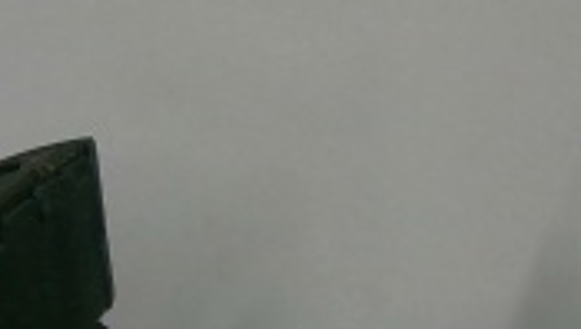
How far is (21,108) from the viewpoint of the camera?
0.154 metres

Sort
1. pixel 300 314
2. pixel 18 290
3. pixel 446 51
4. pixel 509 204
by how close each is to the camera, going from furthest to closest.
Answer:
pixel 446 51 > pixel 509 204 > pixel 300 314 > pixel 18 290

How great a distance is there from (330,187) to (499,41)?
7.0 cm

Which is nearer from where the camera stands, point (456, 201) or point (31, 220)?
point (31, 220)

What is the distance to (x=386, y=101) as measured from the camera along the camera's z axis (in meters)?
0.168

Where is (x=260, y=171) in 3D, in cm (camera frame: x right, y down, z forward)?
(-0.6, 0.1, 15.2)

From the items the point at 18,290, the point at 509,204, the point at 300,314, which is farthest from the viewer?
the point at 509,204

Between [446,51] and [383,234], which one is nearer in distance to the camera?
[383,234]

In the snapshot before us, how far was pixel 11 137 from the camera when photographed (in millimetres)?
150

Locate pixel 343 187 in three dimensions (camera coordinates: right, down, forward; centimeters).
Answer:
(1.2, 0.5, 15.2)

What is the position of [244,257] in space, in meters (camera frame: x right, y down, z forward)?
(-0.008, 0.018, 0.140)

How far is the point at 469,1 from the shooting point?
0.639 ft

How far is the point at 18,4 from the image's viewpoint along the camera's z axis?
0.560 ft

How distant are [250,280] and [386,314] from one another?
26mm

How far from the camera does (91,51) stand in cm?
16.5

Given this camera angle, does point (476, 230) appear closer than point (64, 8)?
Yes

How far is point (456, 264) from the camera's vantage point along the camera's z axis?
14.4cm

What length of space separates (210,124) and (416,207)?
0.155 ft

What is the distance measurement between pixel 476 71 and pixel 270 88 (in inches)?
2.09

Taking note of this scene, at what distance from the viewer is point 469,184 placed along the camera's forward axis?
157 mm

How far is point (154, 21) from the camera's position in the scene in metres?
0.173

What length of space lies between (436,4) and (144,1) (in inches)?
2.97

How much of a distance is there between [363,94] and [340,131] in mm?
13
